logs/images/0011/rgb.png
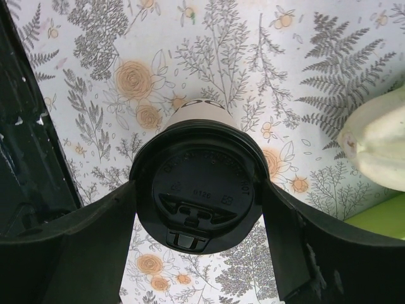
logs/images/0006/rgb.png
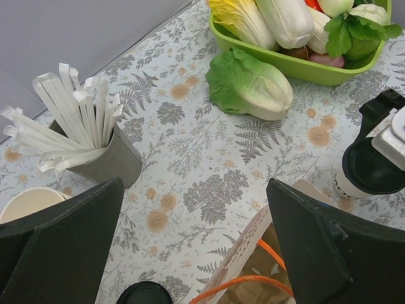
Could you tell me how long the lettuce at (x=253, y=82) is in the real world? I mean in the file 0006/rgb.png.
About 17.5 cm

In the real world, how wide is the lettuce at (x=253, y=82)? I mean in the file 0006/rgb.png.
About 11.1 cm

